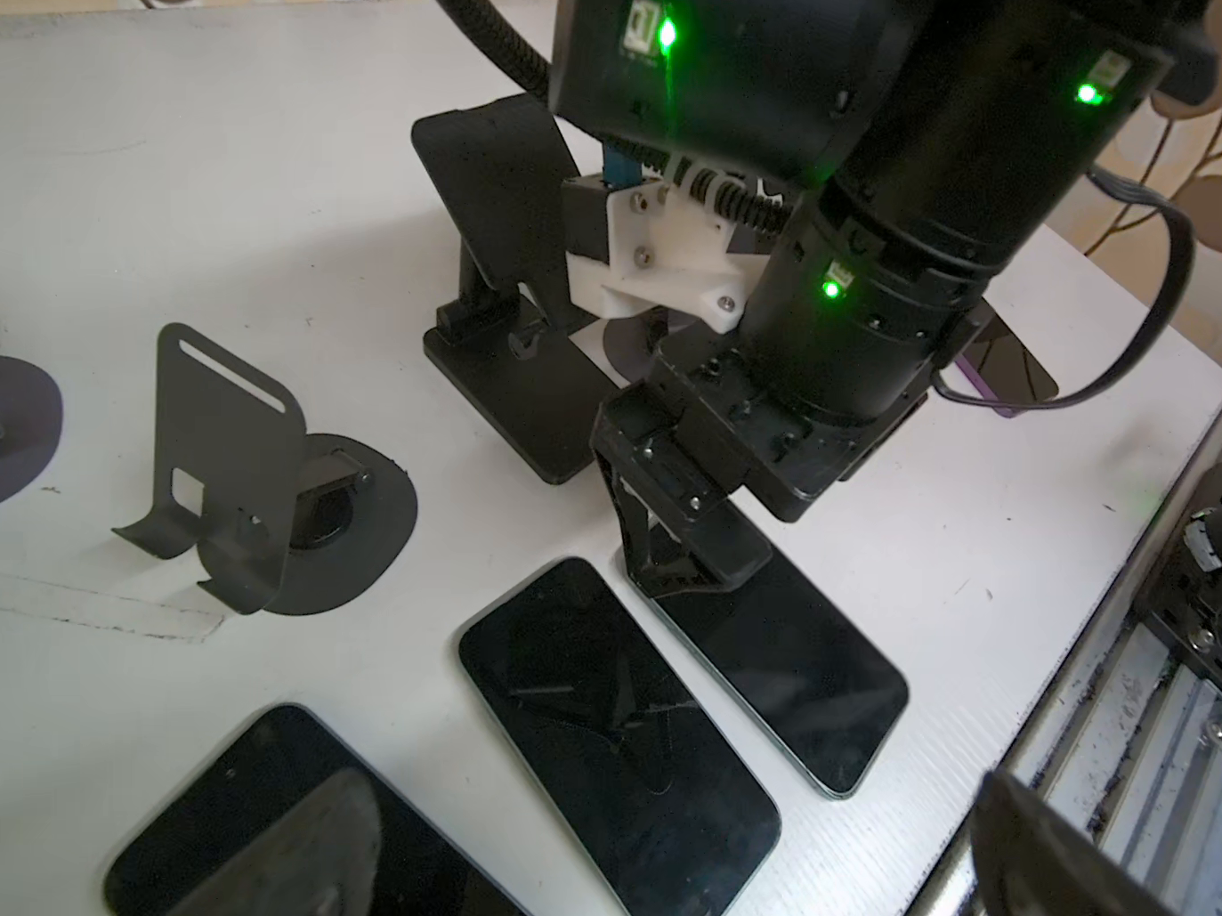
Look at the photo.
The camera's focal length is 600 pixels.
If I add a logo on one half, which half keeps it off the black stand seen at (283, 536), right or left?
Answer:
Right
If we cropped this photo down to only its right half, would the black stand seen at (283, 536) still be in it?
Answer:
No
